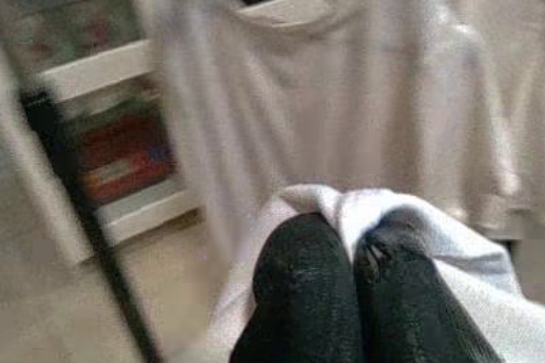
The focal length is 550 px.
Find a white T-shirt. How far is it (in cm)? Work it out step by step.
Position in the image: (373, 93)
Opposite edges: (168, 100), (487, 63)
Size in pixels = √((487 − 168)² + (100 − 63)²) = 321 px
Actual size ≈ 29.0 cm
Distance = focal length × actual size ÷ size in pixels = 550 × 29.0 ÷ 321 = 49.7 cm
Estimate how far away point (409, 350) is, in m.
0.06
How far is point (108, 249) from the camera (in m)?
0.49
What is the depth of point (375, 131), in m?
0.52
